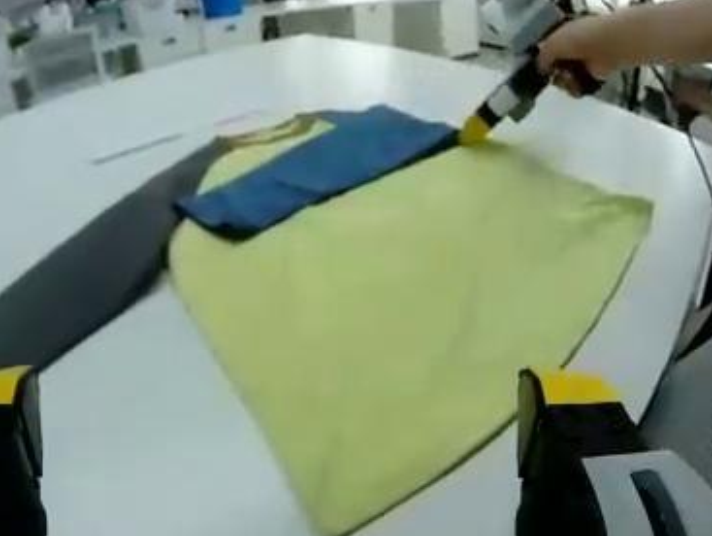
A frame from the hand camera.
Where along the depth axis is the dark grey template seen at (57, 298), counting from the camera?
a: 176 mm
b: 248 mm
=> b
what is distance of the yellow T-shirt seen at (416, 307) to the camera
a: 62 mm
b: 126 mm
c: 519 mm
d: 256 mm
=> d
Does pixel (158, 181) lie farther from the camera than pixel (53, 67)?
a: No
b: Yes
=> a
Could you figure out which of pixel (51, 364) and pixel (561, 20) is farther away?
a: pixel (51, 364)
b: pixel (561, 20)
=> b
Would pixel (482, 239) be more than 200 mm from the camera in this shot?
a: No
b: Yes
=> b
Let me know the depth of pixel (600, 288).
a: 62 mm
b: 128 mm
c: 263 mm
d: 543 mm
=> c
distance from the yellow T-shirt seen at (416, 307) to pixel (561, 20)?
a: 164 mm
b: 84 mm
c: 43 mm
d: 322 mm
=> d
